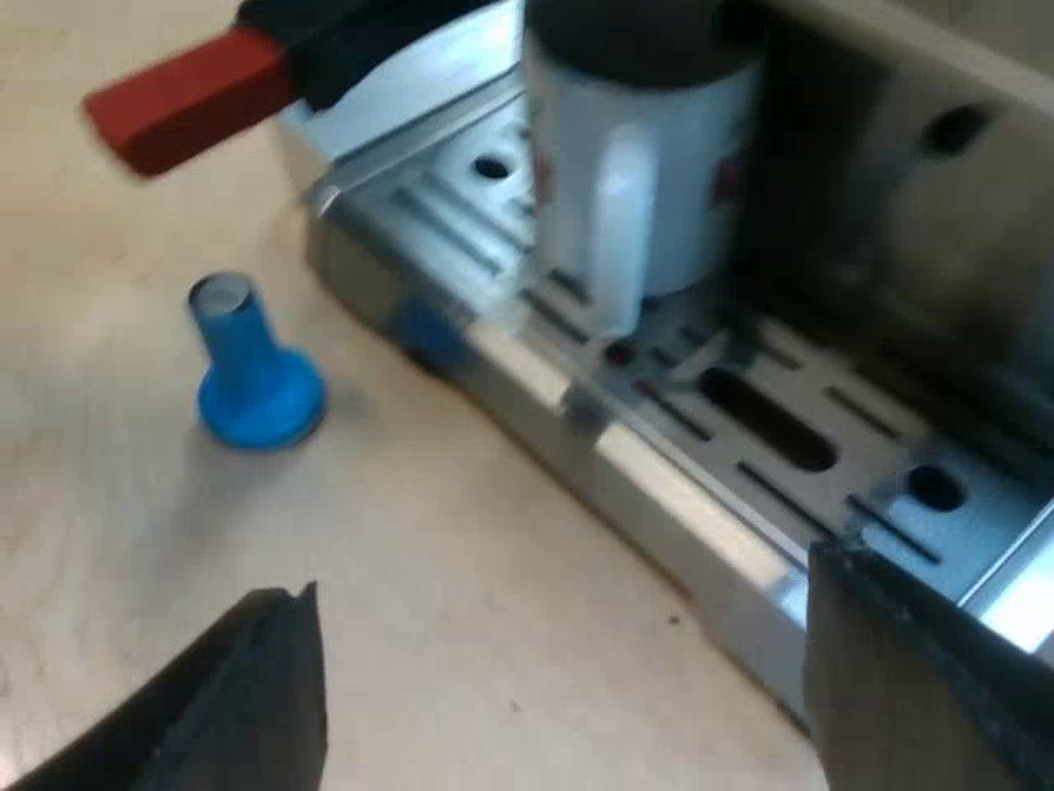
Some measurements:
If a reach ended at the white handle instead of the blue tamper, which way must the arm go to fix it, right or left? Left.
In this frame rotated by 180 degrees, is the blue tamper to the right or left of the mug? Right.
